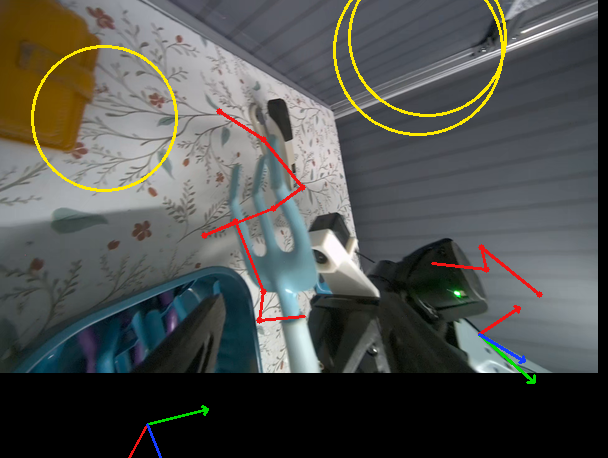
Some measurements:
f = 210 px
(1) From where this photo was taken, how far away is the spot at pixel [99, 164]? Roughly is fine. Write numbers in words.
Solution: seven inches
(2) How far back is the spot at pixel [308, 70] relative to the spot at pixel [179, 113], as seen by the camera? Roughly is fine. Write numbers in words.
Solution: ten inches
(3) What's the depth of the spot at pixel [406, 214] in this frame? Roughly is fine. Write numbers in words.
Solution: twenty-six inches
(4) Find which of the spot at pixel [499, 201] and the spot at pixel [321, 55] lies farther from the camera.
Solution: the spot at pixel [499, 201]
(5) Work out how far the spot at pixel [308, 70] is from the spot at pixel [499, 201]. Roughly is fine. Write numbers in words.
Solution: twenty-three inches
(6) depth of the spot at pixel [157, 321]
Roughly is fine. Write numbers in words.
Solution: six inches
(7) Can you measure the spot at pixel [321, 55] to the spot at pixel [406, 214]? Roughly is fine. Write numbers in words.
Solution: twenty inches
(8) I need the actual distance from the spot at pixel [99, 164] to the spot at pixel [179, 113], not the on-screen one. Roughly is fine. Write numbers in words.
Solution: four inches
